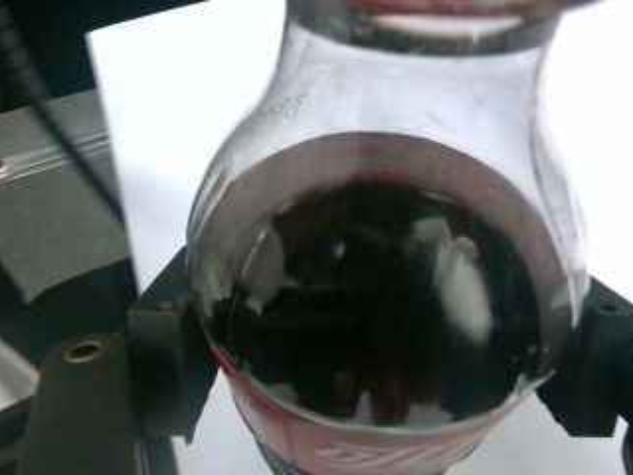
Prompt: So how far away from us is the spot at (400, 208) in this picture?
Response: approx. 6.0 cm

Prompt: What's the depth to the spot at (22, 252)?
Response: approx. 102.3 cm

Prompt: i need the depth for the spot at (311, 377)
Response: approx. 6.3 cm

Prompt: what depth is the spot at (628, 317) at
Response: approx. 7.1 cm

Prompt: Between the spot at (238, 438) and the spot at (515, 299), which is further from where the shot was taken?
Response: the spot at (238, 438)

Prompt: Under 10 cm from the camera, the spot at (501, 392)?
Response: yes

